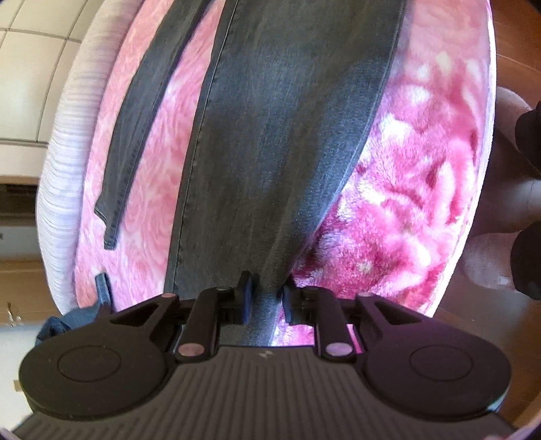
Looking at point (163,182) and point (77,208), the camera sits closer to point (163,182).
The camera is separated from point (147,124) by 12.7 inches.
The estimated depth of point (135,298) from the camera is 13.8 inches.
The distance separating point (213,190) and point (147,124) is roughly 8.3 inches.
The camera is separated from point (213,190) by 8.2 inches.
